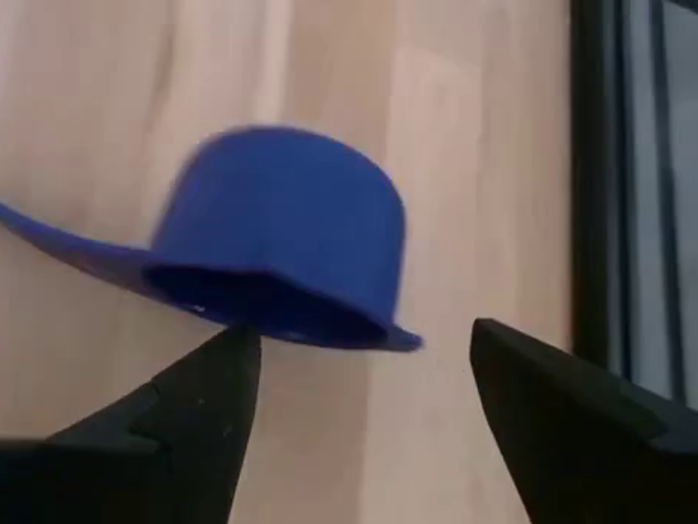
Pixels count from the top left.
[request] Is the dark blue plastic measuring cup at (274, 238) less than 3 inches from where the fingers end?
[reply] Yes
